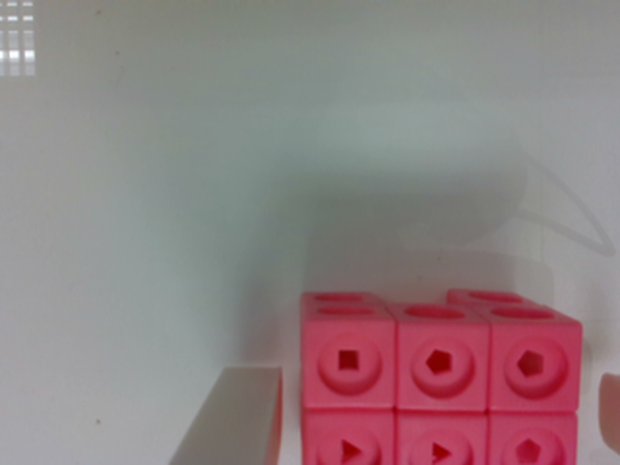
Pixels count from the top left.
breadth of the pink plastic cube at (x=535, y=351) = 2 centimeters
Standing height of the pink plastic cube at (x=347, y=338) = 4 centimeters
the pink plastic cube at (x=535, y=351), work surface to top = 4 centimeters
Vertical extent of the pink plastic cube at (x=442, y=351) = 4 centimeters
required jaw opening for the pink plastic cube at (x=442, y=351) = 2 centimeters
